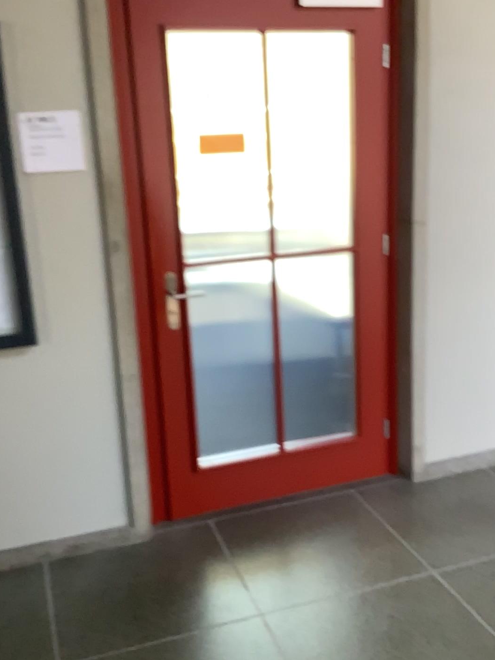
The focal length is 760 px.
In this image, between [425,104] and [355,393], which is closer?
[425,104]

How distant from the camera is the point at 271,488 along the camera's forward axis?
3.39m

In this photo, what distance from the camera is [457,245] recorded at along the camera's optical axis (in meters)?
3.38

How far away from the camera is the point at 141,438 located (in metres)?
3.08

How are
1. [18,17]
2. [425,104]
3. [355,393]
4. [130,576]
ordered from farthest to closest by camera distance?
[355,393]
[425,104]
[130,576]
[18,17]

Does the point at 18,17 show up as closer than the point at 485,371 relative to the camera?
Yes

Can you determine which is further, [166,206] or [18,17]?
[166,206]

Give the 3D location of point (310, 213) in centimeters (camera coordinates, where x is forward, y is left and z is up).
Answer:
(319, -26, 49)

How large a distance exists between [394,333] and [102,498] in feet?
4.79

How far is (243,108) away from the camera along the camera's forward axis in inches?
117

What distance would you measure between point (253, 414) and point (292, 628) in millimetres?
1018

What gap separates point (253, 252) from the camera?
10.2 ft

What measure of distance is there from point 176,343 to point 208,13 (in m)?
1.29

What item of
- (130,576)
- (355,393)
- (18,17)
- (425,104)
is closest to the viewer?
(18,17)

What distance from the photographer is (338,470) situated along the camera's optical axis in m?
3.51

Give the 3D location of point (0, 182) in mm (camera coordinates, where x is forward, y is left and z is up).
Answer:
(2663, 862, 516)

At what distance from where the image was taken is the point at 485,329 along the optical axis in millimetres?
3527

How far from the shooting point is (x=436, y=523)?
3.12 m

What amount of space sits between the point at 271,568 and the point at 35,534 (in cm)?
95

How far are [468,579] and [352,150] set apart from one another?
5.80 feet

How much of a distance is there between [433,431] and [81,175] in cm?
199

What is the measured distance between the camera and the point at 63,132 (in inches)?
107

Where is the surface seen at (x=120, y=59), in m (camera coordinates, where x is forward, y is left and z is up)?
(2.74, 0.46, 0.98)
